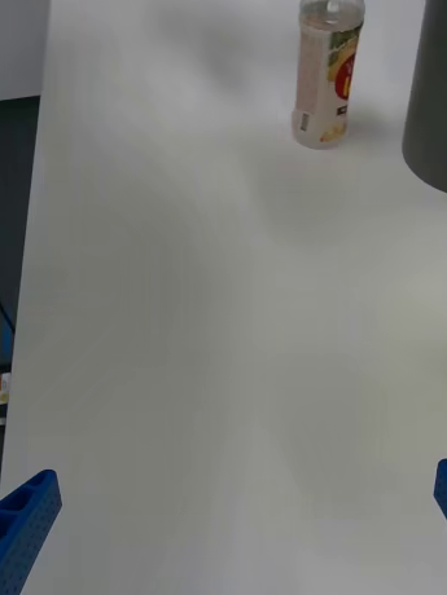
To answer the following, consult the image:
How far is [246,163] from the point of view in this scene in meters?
0.609

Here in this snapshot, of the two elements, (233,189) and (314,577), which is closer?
(314,577)

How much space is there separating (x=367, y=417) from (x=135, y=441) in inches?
7.60

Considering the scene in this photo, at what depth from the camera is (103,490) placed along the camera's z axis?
38.3 cm

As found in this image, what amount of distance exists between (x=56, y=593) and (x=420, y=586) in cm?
25.6

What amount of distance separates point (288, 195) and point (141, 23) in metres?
0.424

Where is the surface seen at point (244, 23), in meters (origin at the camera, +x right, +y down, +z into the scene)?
(0.032, -0.416, 0.798)

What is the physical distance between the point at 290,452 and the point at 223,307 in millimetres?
153

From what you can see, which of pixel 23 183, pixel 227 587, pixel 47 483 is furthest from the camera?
pixel 23 183

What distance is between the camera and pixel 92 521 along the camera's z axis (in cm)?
36.9

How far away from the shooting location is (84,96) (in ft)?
2.257

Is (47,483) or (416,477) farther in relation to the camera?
(416,477)

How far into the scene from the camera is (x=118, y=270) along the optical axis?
1.669ft

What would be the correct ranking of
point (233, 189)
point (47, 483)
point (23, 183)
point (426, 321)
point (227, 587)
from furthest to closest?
point (23, 183), point (233, 189), point (426, 321), point (227, 587), point (47, 483)

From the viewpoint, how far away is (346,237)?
1.766 ft

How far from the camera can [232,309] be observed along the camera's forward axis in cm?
48.4

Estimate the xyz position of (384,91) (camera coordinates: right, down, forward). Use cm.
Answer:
(21.7, -27.9, 69.4)

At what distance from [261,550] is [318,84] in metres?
0.464

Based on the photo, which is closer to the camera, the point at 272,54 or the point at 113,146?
the point at 113,146

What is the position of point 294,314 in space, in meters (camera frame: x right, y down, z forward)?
(0.067, 0.017, 0.480)

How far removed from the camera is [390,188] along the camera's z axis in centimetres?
58.3

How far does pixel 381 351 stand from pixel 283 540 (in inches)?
7.46

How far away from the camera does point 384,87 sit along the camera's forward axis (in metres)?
0.700
